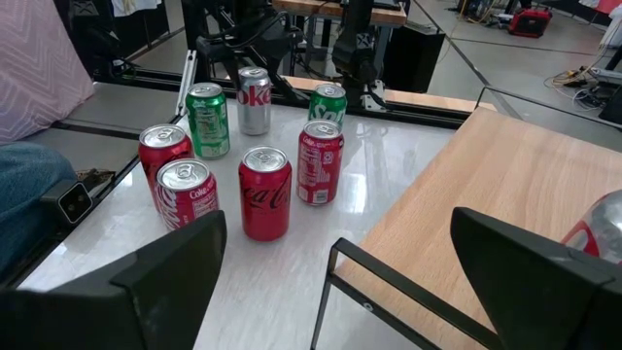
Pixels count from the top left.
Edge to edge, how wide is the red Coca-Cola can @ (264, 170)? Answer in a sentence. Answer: To grasp the red Coca-Cola can @ (264, 170), the gripper must open about 6.0cm.
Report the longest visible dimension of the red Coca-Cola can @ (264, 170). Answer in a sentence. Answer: Judging from the image, the red Coca-Cola can @ (264, 170) is about 12.6cm long.
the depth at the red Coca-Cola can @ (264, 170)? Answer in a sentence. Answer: From where the picture was taken, the red Coca-Cola can @ (264, 170) is about 35.9cm away.
